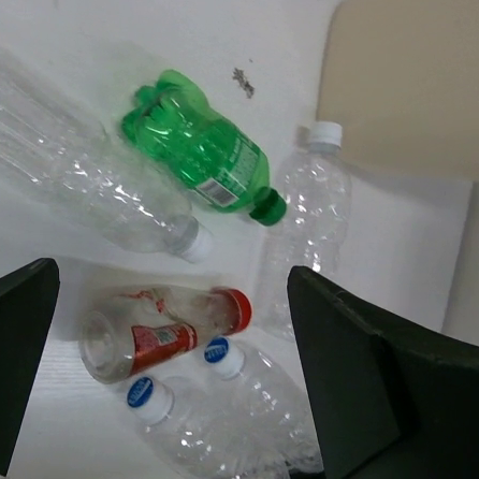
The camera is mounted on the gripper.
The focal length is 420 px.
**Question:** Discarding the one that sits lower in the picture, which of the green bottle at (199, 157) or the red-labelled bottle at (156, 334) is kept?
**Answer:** the green bottle

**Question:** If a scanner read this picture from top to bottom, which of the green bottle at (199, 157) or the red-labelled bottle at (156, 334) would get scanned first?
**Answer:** the green bottle

